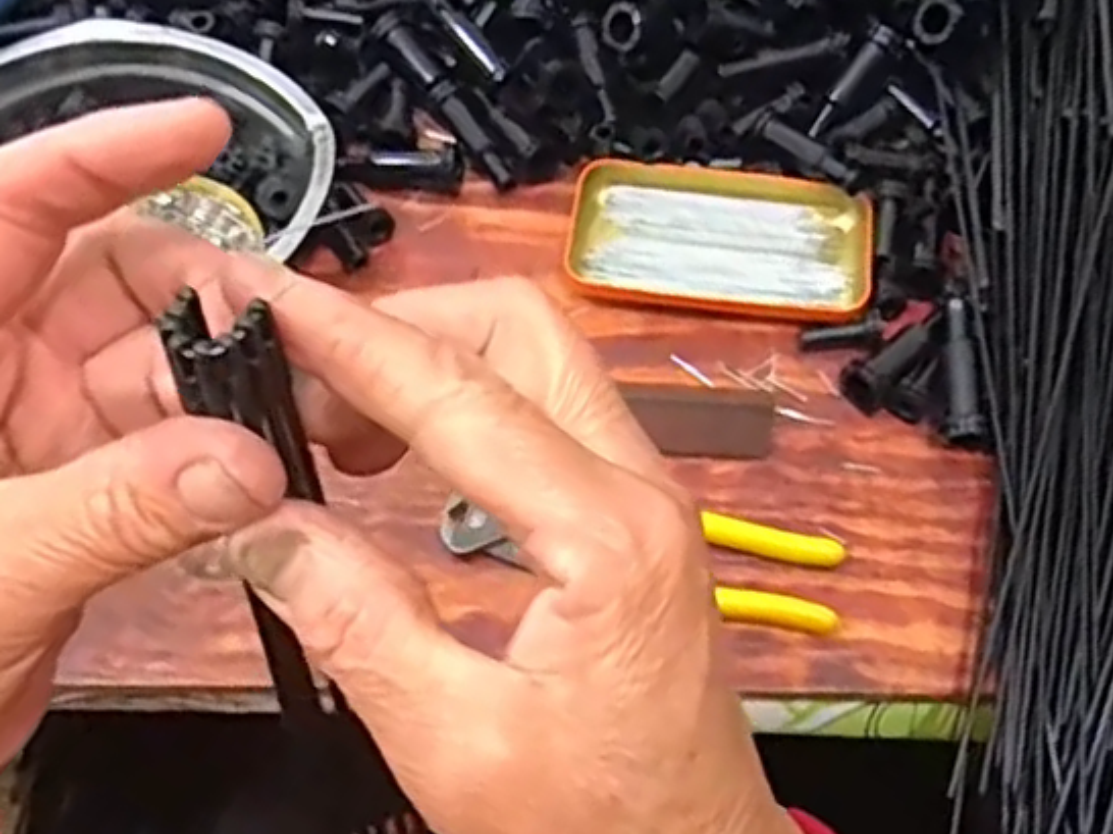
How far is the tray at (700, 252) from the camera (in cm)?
55.2
